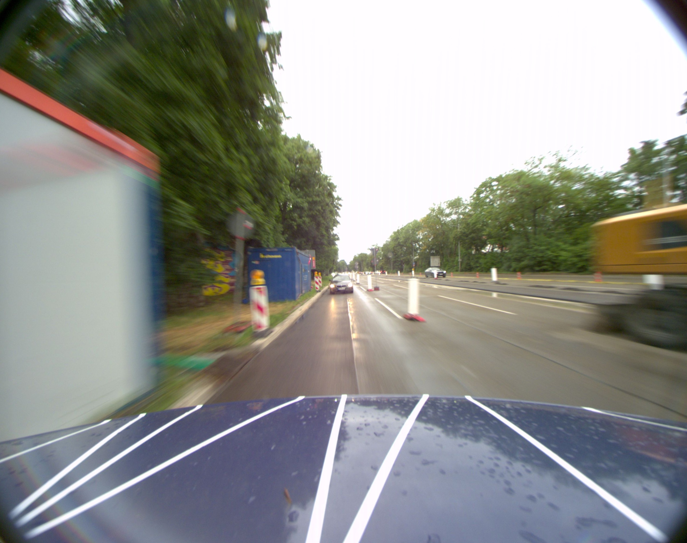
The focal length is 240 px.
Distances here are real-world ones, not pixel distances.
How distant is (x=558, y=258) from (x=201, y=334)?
36.0 meters

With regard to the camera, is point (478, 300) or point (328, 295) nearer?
point (478, 300)

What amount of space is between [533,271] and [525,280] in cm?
1269

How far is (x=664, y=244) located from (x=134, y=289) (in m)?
7.77

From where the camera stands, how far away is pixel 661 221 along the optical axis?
159 inches

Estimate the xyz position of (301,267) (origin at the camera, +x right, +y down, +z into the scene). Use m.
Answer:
(-2.51, -0.41, 13.90)

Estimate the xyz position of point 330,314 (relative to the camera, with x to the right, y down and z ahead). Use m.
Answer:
(-0.59, 1.63, 9.91)

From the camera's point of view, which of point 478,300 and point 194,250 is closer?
point 194,250

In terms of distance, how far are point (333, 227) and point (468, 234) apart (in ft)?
83.3

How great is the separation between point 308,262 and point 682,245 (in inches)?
599

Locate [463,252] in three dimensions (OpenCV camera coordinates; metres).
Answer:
(25.38, -4.70, 51.49)

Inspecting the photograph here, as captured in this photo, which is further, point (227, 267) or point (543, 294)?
point (227, 267)

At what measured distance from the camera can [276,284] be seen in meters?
12.3

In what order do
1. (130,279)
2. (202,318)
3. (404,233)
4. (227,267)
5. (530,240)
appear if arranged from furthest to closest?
(404,233)
(530,240)
(227,267)
(202,318)
(130,279)

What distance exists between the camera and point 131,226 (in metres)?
2.52

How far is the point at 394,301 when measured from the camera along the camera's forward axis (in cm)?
1293

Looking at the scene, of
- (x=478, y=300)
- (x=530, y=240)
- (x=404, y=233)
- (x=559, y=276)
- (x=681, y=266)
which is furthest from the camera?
(x=404, y=233)

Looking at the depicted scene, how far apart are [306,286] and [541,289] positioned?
1493 cm

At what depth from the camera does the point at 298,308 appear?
11.2m

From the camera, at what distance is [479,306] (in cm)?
996

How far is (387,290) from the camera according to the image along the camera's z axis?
20.0 meters

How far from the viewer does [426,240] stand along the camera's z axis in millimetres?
57100

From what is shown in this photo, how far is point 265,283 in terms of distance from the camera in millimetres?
12304
